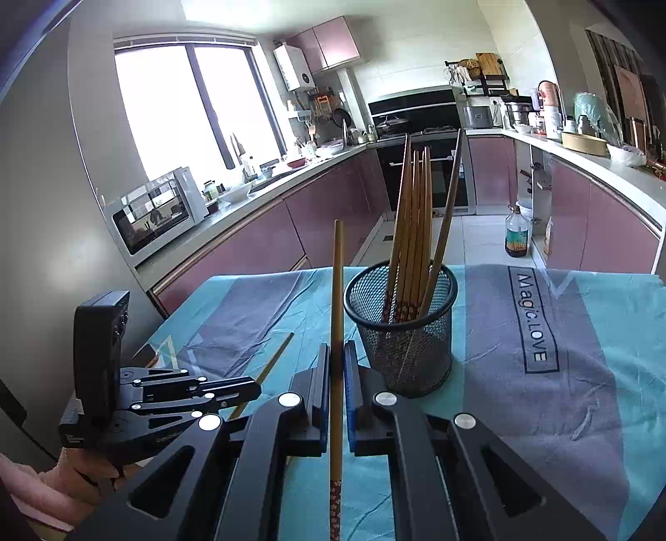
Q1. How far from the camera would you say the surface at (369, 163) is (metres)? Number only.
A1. 2.101

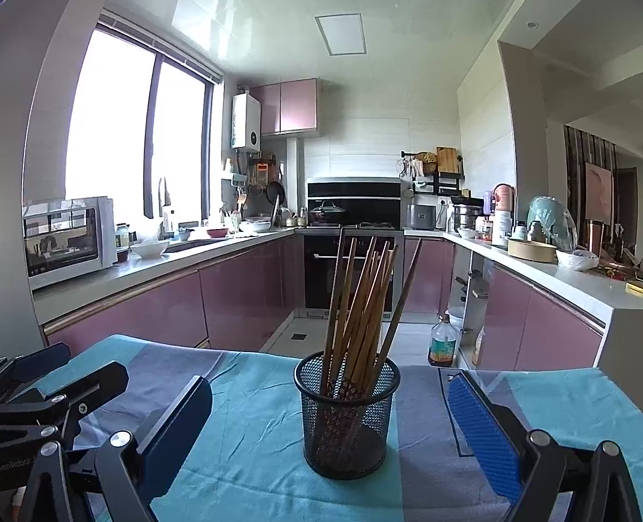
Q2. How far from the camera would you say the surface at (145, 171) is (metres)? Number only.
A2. 1.574

